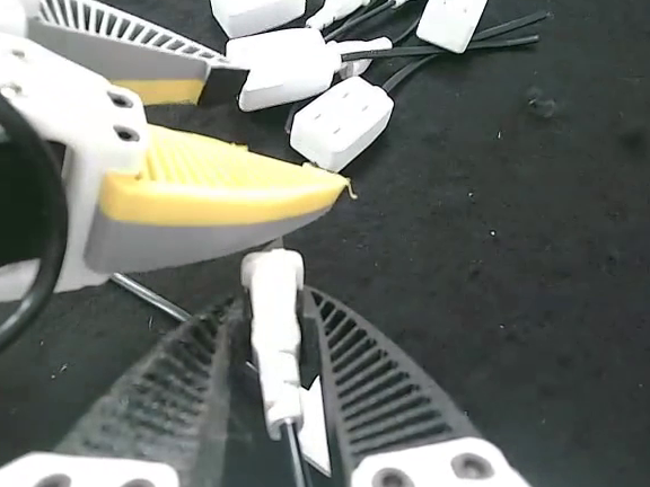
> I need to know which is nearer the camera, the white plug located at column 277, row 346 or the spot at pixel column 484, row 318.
the white plug located at column 277, row 346
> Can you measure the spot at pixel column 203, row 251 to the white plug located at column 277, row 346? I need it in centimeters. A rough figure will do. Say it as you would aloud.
three centimetres
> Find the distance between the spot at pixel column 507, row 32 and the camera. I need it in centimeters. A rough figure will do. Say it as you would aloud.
thirty-one centimetres
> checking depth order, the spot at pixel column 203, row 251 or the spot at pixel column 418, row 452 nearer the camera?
the spot at pixel column 418, row 452
